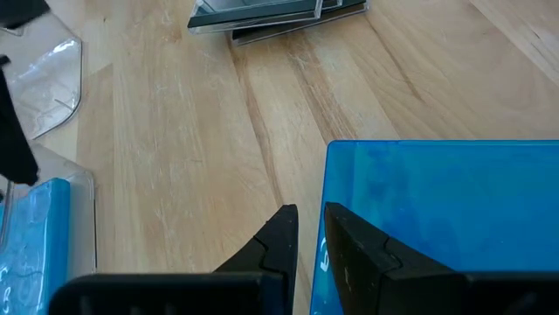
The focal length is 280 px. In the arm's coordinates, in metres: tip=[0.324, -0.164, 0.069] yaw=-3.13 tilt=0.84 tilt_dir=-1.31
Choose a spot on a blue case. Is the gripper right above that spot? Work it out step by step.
Blue case: pixel (458, 197)
Where the gripper would land: (331, 243)
Offset right in the image ≈ 0.067 m
Offset up in the image ≈ 0.014 m
Image right, in the arm's axes = (cos(yaw), sin(yaw)) = (cos(-3.13), sin(-3.13)) = (-1.000, -0.012)
Image up, in the arm's axes = (-sin(yaw), cos(yaw)) = (0.012, -1.000)
Move = offset right × image right + offset up × image up = 0.067 × (-1.000, -0.012) + 0.014 × (0.012, -1.000) = (-0.067, -0.015) m
New position = tip + move = (0.324, -0.164) + (-0.067, -0.015) = (0.257, -0.179) m
Length of the move = √((-0.067)² + (-0.015)²) = 0.069 m
Lined up (within 0.02 m)? 0.069 ≥ 0.02, so no
